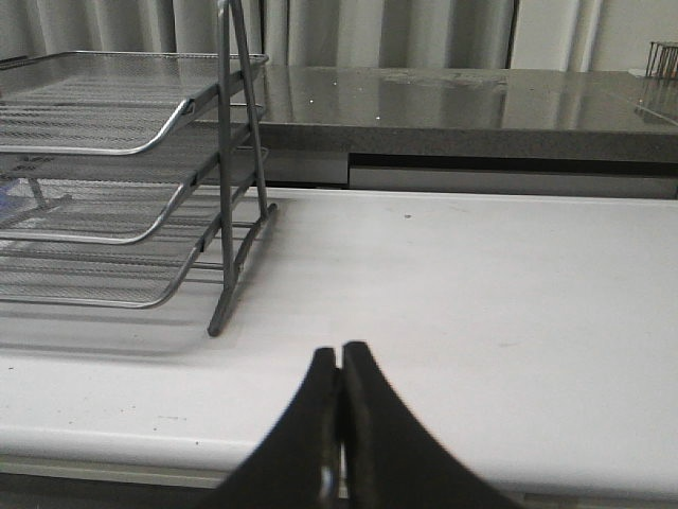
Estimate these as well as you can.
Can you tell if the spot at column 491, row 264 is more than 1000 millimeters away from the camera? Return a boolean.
false
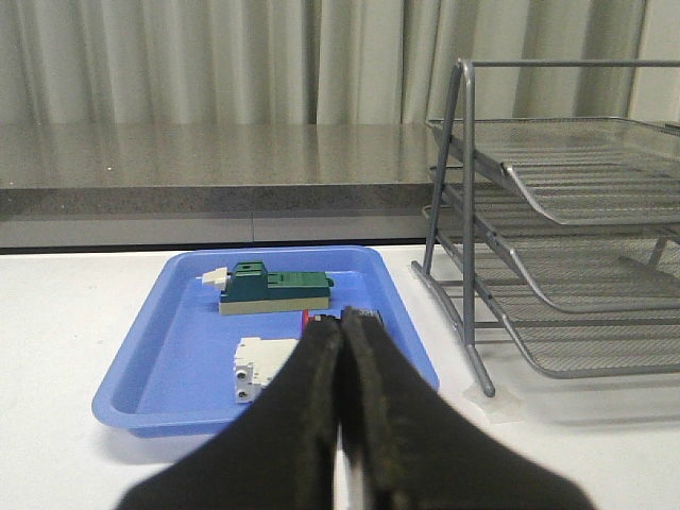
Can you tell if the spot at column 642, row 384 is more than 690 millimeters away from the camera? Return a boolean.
false
